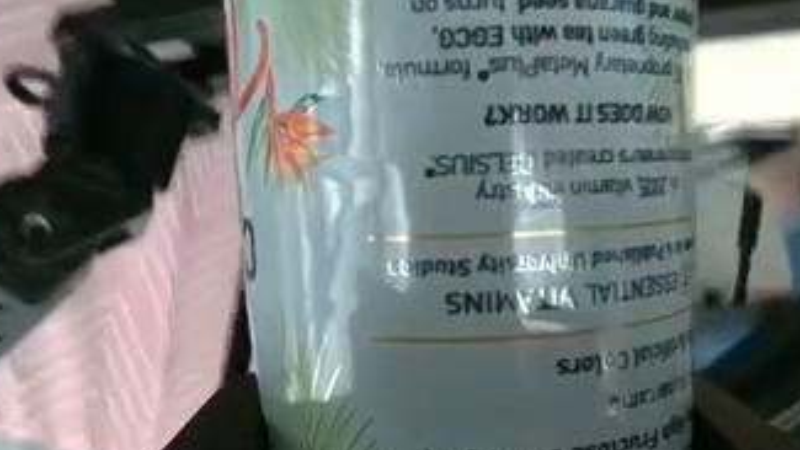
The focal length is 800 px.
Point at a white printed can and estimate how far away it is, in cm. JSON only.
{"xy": [459, 207], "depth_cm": 7.9}
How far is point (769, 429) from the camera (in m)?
0.089
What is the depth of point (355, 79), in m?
0.080
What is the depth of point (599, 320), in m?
0.082
